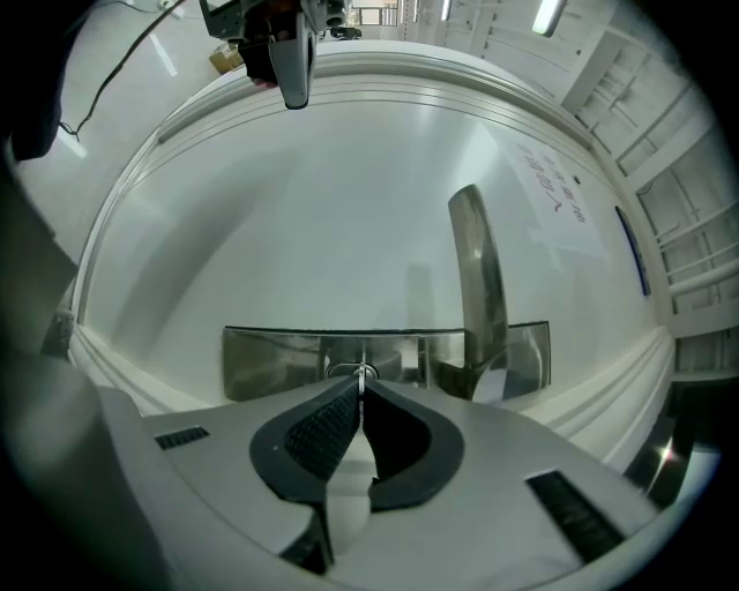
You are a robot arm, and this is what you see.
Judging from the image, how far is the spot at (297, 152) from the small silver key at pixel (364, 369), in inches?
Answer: approx. 11.6 in
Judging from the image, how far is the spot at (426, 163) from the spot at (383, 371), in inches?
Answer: approx. 9.9 in
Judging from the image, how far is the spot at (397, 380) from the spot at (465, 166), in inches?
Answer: approx. 11.1 in
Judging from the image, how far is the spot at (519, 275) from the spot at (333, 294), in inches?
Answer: approx. 7.8 in
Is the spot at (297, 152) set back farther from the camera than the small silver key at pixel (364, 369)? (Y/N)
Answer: Y
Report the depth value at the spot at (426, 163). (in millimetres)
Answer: approx. 194 mm
